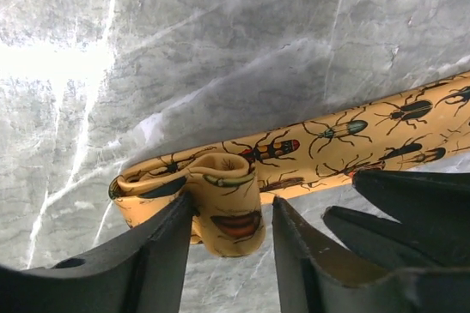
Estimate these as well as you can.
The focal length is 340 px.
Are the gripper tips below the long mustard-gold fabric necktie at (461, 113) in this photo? yes
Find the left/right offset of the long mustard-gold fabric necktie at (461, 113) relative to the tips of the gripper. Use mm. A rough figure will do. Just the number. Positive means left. -117
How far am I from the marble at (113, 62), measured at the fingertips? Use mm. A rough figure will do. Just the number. 77
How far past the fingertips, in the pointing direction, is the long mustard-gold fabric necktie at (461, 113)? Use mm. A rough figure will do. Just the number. 49
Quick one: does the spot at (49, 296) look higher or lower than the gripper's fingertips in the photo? lower
